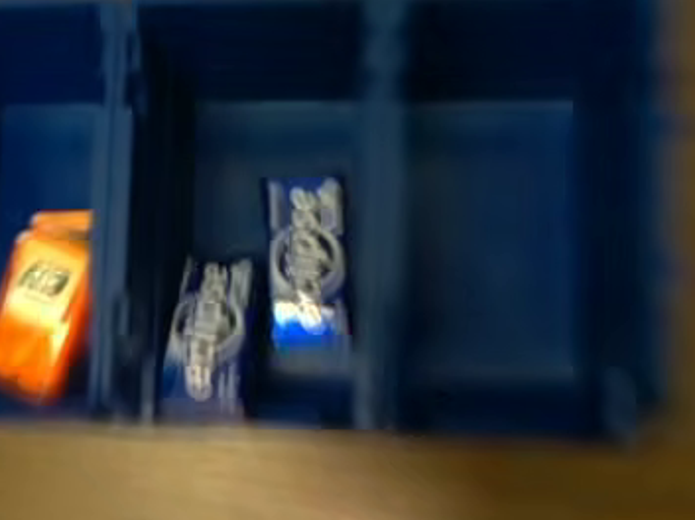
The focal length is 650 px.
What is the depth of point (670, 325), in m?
0.22
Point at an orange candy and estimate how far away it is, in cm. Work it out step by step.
Location: (30, 351)
Endpoints: (16, 392), (80, 212)
Size in pixels = √((80 - 16)² + (392 - 212)²) = 191 px
Physical size ≈ 8.3 cm
Depth = focal length × physical size / size in pixels = 650 × 8.3 / 191 = 28.2 cm
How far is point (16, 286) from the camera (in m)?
0.27
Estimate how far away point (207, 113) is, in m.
0.31
